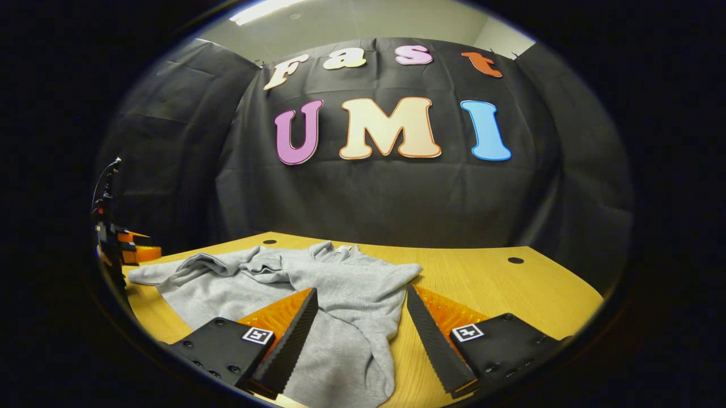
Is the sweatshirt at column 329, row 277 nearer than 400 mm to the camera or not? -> Yep.
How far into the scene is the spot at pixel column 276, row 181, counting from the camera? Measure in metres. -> ~0.794 m.
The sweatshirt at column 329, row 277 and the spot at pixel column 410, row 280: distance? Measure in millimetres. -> ~179 mm.
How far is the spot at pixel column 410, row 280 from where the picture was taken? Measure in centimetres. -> ~37.1 cm.
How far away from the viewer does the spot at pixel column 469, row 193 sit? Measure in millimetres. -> ~566 mm.
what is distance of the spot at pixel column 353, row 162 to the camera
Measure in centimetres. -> ~67.2 cm.
